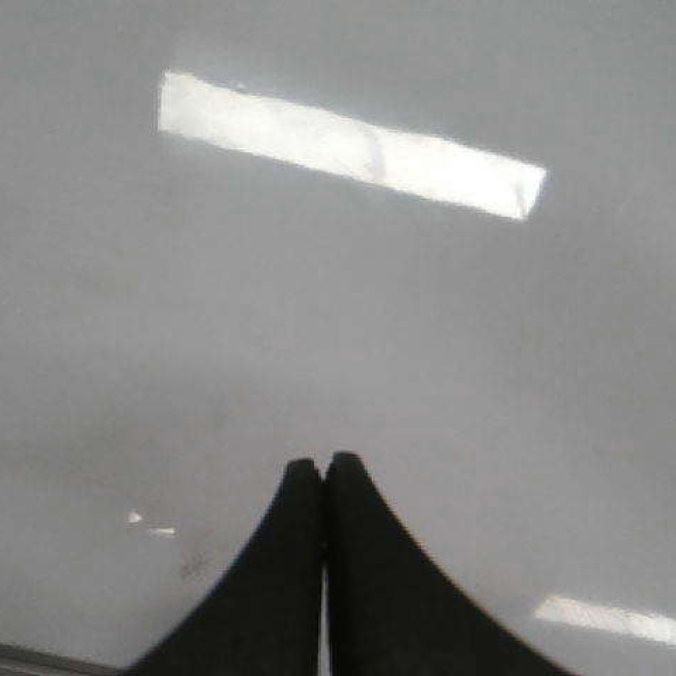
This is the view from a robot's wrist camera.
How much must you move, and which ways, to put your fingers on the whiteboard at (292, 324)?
The displacement from the fingertips to the whiteboard at (292, 324) in the end-effector frame is 1 cm to the left, 0 cm up and 8 cm forward.
